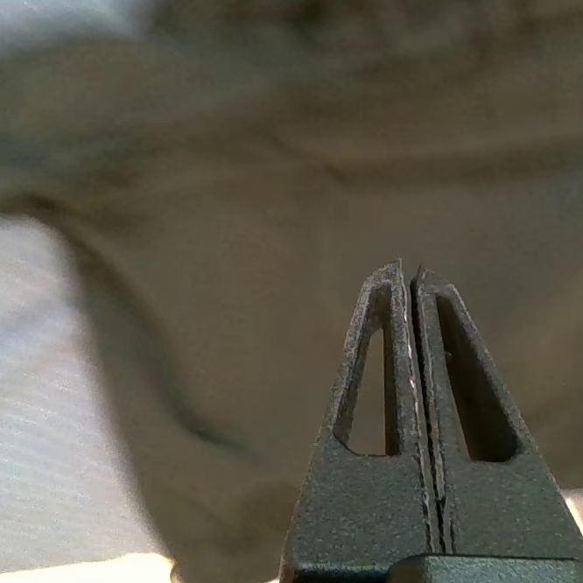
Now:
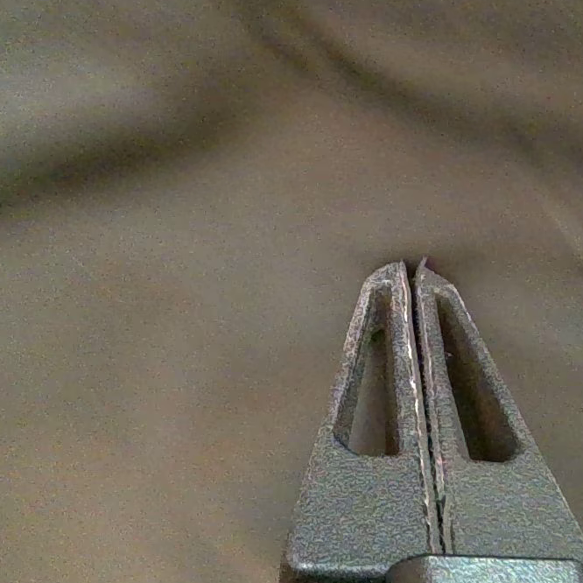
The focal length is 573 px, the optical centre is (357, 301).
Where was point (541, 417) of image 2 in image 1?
[489, 208]
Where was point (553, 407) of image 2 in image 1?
[495, 203]
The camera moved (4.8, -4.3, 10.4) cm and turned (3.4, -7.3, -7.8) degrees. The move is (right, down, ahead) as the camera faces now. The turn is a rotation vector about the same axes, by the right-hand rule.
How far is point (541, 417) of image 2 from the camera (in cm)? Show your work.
Match in image 1: (489, 208)
Lens distortion: small
With the camera's turn undone = (489, 208) rotated by (-3.4, 7.3, 7.8) degrees = (577, 264)
Shift in y = 264 - 417 = -153 px
Pixels from centre = 264 - 301 = -37 px
Depth = (focal length · move down - pixels from centre · move ahead) / shift = (573 · (-4.3) - (-37) · 10.4) / (-153) = (-2463.9 - (-384.8)) / (-153) = -2079.1 / (-153) = 13.6 cm
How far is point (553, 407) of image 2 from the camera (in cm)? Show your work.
Match in image 1: (495, 203)
Lens distortion: small
With the camera's turn undone = (495, 203) rotated by (-3.4, 7.3, 7.8) degrees = (584, 260)
Shift in y = 260 - 407 = -147 px
Pixels from centre = 260 - 301 = -41 px
Depth = (focal length · move down - pixels from centre · move ahead) / shift = (573 · (-4.3) - (-41) · 10.4) / (-147) = (-2463.9 - (-426.4)) / (-147) = -2037.5 / (-147) = 13.9 cm
